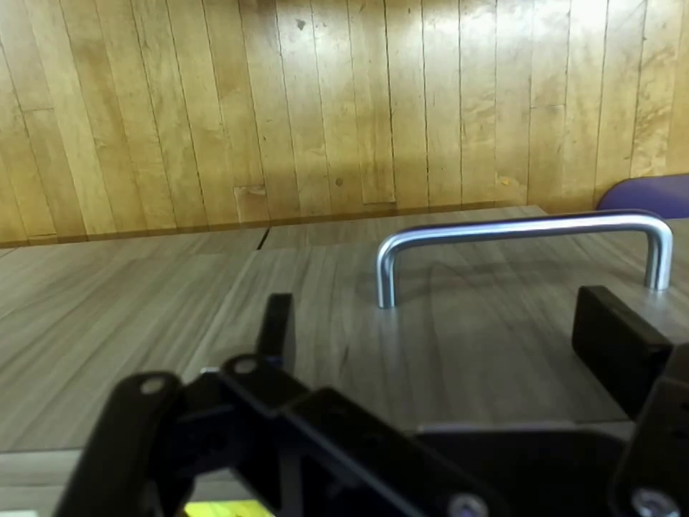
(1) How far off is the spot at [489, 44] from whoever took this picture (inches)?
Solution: 33.8 in
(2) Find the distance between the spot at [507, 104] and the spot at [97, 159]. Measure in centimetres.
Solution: 73.3 cm
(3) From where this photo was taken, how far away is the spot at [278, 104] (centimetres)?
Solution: 90.8 cm
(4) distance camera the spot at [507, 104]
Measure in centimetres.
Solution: 89.5 cm
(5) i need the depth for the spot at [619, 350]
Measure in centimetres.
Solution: 13.8 cm
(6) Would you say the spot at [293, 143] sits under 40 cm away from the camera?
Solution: No
